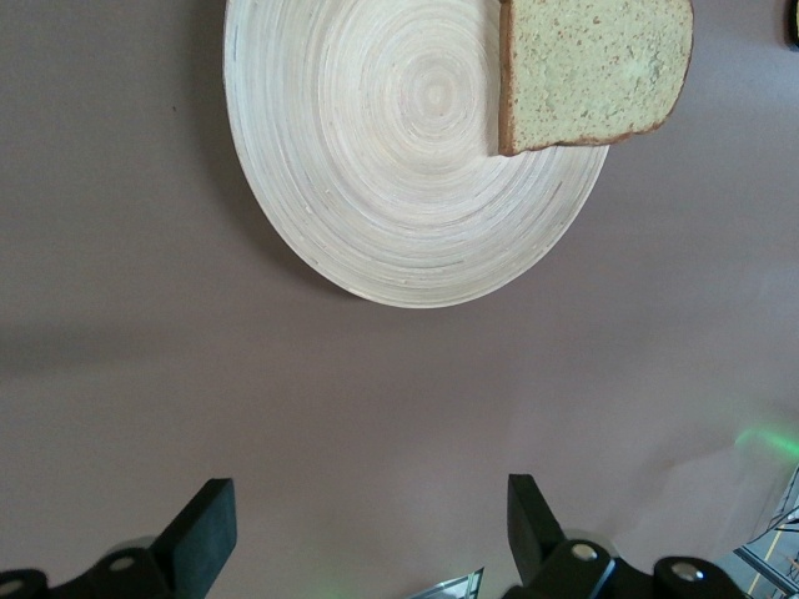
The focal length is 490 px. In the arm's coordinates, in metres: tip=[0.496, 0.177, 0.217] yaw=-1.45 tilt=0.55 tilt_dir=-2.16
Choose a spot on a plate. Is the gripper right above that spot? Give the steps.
Plate: pixel (365, 100)
Where the gripper would land: (256, 276)
Offset right in the picture ≈ 0.087 m
Offset up in the picture ≈ 0.113 m
Picture right, in the arm's axes = (cos(yaw), sin(yaw)) = (cos(-1.45), sin(-1.45)) = (0.121, -0.993)
Picture up, in the arm's axes = (-sin(yaw), cos(yaw)) = (0.993, 0.121)
Move = offset right × picture right + offset up × picture up = 0.087 × (0.121, -0.993) + 0.113 × (0.993, 0.121) = (0.123, -0.073) m
Goal = tip + move = (0.496, 0.177) + (0.123, -0.073) = (0.619, 0.104) m
Length of the move = √(0.123² + (-0.073)²) = 0.143 m
Lined up (within 0.02 m)? 0.143 ≥ 0.02, so no
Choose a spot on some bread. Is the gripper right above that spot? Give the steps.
Bread: pixel (594, 69)
Where the gripper would land: (256, 276)
Offset right in the picture ≈ 0.252 m
Offset up in the picture ≈ 0.131 m
Picture right, in the arm's axes = (cos(yaw), sin(yaw)) = (cos(-1.45), sin(-1.45)) = (0.121, -0.993)
Picture up, in the arm's axes = (-sin(yaw), cos(yaw)) = (0.993, 0.121)
Move = offset right × picture right + offset up × picture up = 0.252 × (0.121, -0.993) + 0.131 × (0.993, 0.121) = (0.161, -0.234) m
Goal = tip + move = (0.496, 0.177) + (0.161, -0.234) = (0.657, -0.057) m
Length of the move = √(0.161² + (-0.234)²) = 0.284 m
Lined up (within 0.02 m)? 0.284 ≥ 0.02, so no
